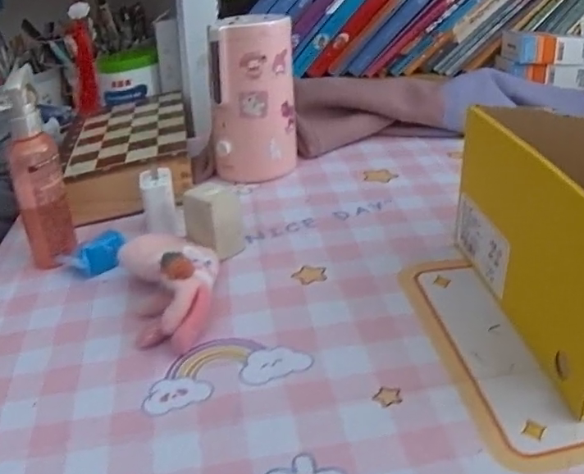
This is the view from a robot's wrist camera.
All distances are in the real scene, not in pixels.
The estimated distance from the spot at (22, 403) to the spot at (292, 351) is 0.178 meters.
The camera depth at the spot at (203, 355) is 0.381 meters.
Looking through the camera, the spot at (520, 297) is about 0.369 meters away.
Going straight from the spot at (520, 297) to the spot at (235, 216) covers 0.225 meters.
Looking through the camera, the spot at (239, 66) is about 0.567 meters away.
